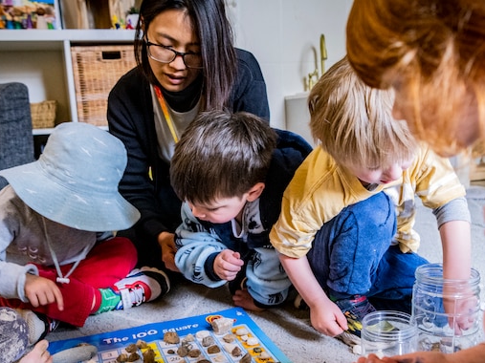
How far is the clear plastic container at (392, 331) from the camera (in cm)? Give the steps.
Endpoints: (361, 333), (416, 333)
Real span: about 10.8 cm
Span in the image = 416 - 361 = 55 px
Focal length: about 560 px
Distance from the camera = focal length * real span / span in the image = 560 * 10.8 / 55 = 110.0 cm
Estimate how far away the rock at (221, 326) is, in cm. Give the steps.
Endpoints: (210, 322), (233, 322)
Real span: about 5.0 cm
Span in the image = 233 - 210 = 23 px
Distance from the camera = focal length * real span / span in the image = 560 * 5.0 / 23 = 121.7 cm
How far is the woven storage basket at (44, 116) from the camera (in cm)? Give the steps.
Endpoints: (43, 100), (43, 129)
Real span: about 11.9 cm
Span in the image = 129 - 100 = 29 px
Distance from the camera = focal length * real span / span in the image = 560 * 11.9 / 29 = 229.8 cm
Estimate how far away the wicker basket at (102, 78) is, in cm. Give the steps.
Endpoints: (104, 44), (104, 126)
Real span: about 32.8 cm
Span in the image = 126 - 44 = 82 px
Distance from the camera = focal length * real span / span in the image = 560 * 32.8 / 82 = 224.0 cm
